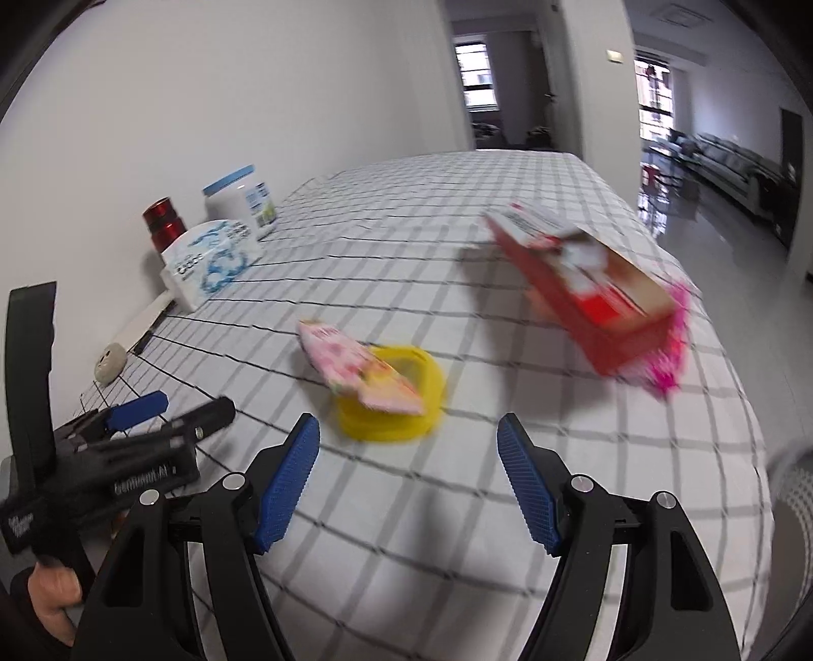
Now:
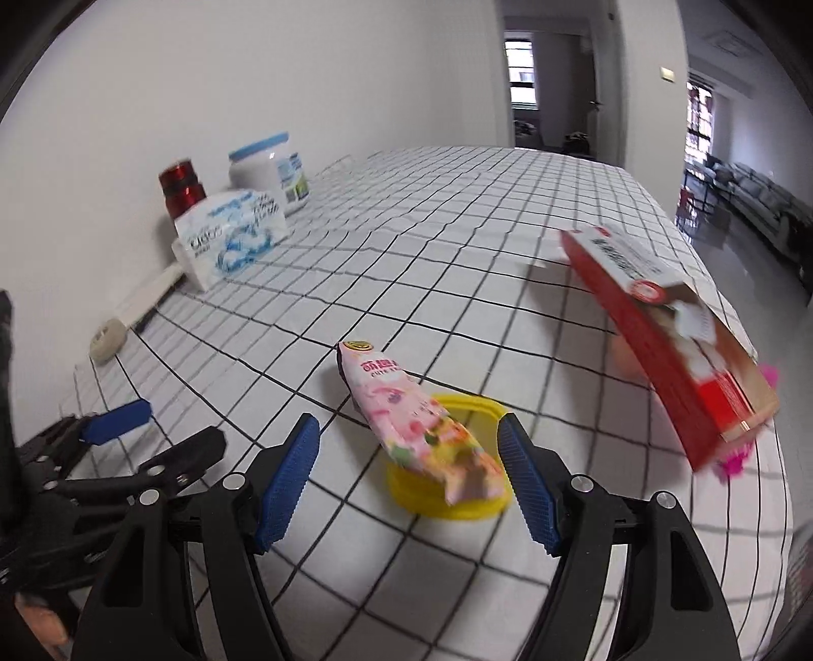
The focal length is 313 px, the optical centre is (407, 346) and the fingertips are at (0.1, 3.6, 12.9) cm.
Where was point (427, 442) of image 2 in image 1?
[359, 377]
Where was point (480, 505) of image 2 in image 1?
[408, 425]
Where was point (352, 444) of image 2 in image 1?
[313, 399]
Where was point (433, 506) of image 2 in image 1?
[371, 431]
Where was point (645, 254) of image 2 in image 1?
[551, 216]
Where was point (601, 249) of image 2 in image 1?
[508, 219]
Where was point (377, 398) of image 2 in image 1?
[324, 353]
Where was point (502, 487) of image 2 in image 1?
[423, 407]
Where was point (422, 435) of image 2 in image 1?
[355, 372]
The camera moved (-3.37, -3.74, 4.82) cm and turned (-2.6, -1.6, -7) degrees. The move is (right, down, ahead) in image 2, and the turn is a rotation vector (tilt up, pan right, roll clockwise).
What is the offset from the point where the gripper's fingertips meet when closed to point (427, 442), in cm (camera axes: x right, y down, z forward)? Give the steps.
Match in image 1: (359, 377)
Lens distortion: small
Corrected for the turn = (359, 377) rotated by (2.6, 1.6, 7) degrees = (365, 357)
Shift in y = 357 - 442 = -85 px
Pixels from centre = 357 - 346 = 11 px
Depth = (focal length * move down - pixels from centre * move ahead) / shift = (313 * (-3.74) - 11 * 4.82) / (-85) = (-1170.62 - 53.02) / (-85) = -1223.64 / (-85) = 14.4 cm
Right of the camera = (x - centre x) * depth / focal length = (427 - 407) * 14.4 / 313 = 0.9 cm
Down from the camera = (y - centre y) * depth / focal length = (442 - 346) * 14.4 / 313 = 4.4 cm
From the fingertips = (right, down, depth) - fingertips = (0.9, 4.4, 14.4) - (0.1, 3.6, 12.9) = (0.8, 0.8, 1.5) cm
Would closing now pinch that exact spot? maybe
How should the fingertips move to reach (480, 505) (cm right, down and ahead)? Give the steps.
Match in image 1: (408, 425)
Lens distortion: too large to triangulate
Depth ≈ 13.3 cm
Right of the camera ≈ 3.5 cm
Down from the camera ≈ 7.6 cm
From the fingertips = (right, down, depth) - fingertips = (3.5, 7.6, 13.3) - (0.1, 3.6, 12.9) = (3.4, 4.0, 0.4) cm
Would closing now pinch that exact spot? no
